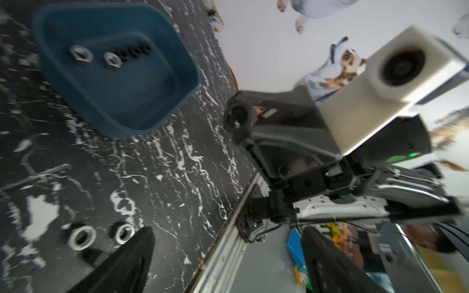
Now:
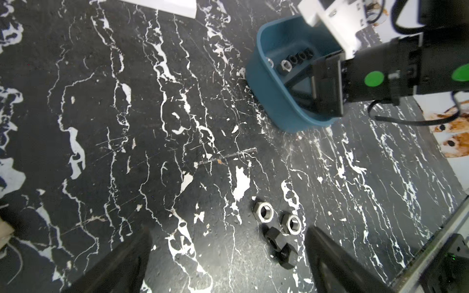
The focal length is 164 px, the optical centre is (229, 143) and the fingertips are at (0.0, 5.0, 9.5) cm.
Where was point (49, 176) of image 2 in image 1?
out of view
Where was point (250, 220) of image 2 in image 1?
[60, 255]
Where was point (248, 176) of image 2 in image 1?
[54, 203]
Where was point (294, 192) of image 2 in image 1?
[129, 199]
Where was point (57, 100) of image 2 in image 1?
out of view
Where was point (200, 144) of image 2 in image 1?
out of view
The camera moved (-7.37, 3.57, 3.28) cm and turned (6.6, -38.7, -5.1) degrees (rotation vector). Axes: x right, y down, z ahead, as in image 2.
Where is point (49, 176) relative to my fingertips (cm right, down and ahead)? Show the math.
In image 1: out of view, so can't triangulate
Estimated depth ~ 15.7 cm
Right of the camera = (x - centre x) * depth / focal length = (49 - 229) * 15.7 / 164 = -17.2 cm
Down from the camera = (y - centre y) * depth / focal length = (176 - 143) * 15.7 / 164 = 3.2 cm
Offset = (right, down, depth) - fingertips = (-17.2, 3.2, 15.7) - (0.0, 5.0, 9.5) = (-17.2, -1.8, 6.2) cm
Would closing now pinch that exact spot? no
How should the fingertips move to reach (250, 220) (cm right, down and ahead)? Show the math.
In image 1: (60, 255)
Lens distortion: small
Corrected for the turn = (60, 255) rotated by (-6.6, 38.7, 5.1) degrees = (197, 235)
Parallax in x = 197 - 250 = -53 px
Pixels from centre = 197 - 229 = -32 px
Depth = (focal length * move right - pixels from centre * move ahead) / parallax = (164 * (-7.37) - (-32) * 3.28) / (-53) = (-1208.68 - (-104.96)) / (-53) = -1103.72 / (-53) = 20.8 cm
Right of the camera ~ 2.6 cm
Down from the camera ~ 9.3 cm
Offset = (right, down, depth) - fingertips = (2.6, 9.3, 20.8) - (0.0, 5.0, 9.5) = (2.6, 4.3, 11.3) cm
Would closing now pinch that exact spot? no
